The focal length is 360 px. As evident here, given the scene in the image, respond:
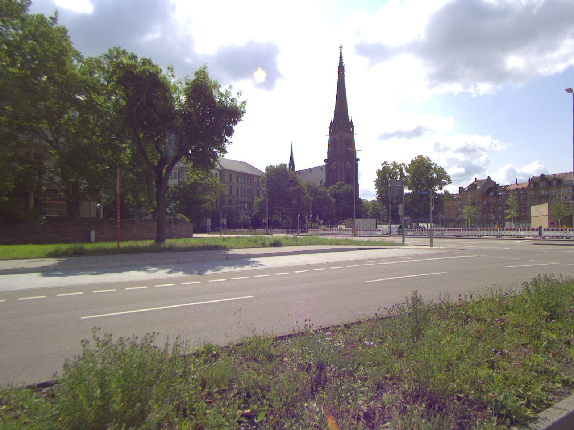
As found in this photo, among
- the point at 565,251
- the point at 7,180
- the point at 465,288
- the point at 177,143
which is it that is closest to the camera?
the point at 465,288

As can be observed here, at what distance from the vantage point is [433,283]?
7.81 meters

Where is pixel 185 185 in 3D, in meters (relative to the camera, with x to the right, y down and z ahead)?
(-16.90, -4.68, 60.25)

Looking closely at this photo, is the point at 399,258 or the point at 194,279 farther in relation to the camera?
the point at 399,258

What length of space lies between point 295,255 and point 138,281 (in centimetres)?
691

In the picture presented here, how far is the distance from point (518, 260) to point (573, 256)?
371 centimetres

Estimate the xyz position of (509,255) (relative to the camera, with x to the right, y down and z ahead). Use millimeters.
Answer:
(9025, 1583, 14200)

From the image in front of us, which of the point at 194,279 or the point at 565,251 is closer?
the point at 194,279

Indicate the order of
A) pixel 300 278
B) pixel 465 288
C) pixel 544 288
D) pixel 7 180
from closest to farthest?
pixel 544 288
pixel 465 288
pixel 300 278
pixel 7 180

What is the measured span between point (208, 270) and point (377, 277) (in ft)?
18.6

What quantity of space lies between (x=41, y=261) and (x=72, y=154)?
20095 millimetres

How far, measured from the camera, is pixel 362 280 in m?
8.26

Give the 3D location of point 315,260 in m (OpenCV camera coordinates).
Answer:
(1.09, 1.67, 13.61)

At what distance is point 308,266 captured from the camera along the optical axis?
11496 mm

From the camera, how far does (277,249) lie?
1633cm

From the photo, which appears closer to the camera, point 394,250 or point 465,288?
point 465,288

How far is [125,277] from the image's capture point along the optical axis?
10644 millimetres

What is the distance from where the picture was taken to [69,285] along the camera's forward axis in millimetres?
9245

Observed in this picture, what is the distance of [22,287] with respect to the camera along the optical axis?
30.0ft

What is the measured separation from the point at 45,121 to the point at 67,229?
13.4m

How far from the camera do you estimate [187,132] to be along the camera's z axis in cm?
1973

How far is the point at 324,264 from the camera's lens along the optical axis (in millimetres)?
12026

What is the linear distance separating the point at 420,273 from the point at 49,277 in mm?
10432
